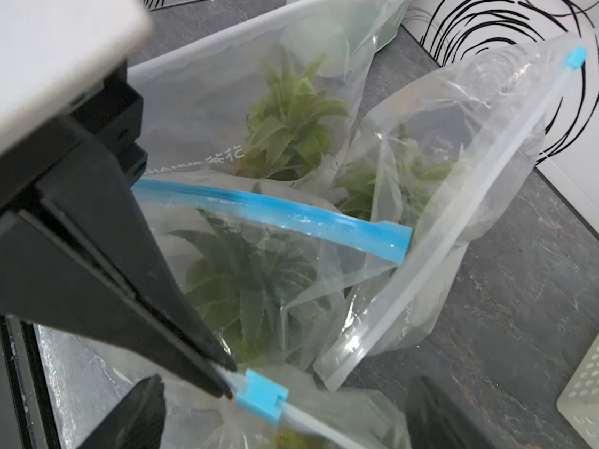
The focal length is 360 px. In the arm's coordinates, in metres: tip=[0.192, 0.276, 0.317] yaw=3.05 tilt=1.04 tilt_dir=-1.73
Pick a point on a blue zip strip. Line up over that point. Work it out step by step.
Blue zip strip: at (383, 239)
Where the gripper would land: (281, 398)
Gap right in the image: about 0.043 m
Gap up in the image: about 0.057 m
Image right, in the arm's axes = (cos(yaw), sin(yaw)) = (cos(3.05), sin(3.05)) = (-0.996, 0.091)
Image up, in the arm's axes = (-sin(yaw), cos(yaw)) = (-0.091, -0.996)
Move = gap right * image right + gap up * image up = 0.043 * (-0.996, 0.091) + 0.057 * (-0.091, -0.996) = (-0.048, -0.053) m
New position = tip + move = (0.192, 0.276) + (-0.048, -0.053) = (0.144, 0.223) m
Distance to move = sqrt((-0.048)^2 + (-0.053)^2) = 0.072 m
Lined up to begin with (within 0.02 m)? 0.072 >= 0.02, so no
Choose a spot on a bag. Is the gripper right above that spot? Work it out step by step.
Bag: at (447, 144)
Where the gripper would land: (281, 398)
Gap right in the image: about 0.104 m
Gap up in the image: about 0.134 m
Image right, in the arm's axes = (cos(yaw), sin(yaw)) = (cos(3.05), sin(3.05)) = (-0.996, 0.091)
Image up, in the arm's axes = (-sin(yaw), cos(yaw)) = (-0.091, -0.996)
Move = gap right * image right + gap up * image up = 0.104 * (-0.996, 0.091) + 0.134 * (-0.091, -0.996) = (-0.116, -0.124) m
New position = tip + move = (0.192, 0.276) + (-0.116, -0.124) = (0.076, 0.152) m
Distance to move = sqrt((-0.116)^2 + (-0.124)^2) = 0.170 m
Lined up (within 0.02 m)? 0.170 >= 0.02, so no
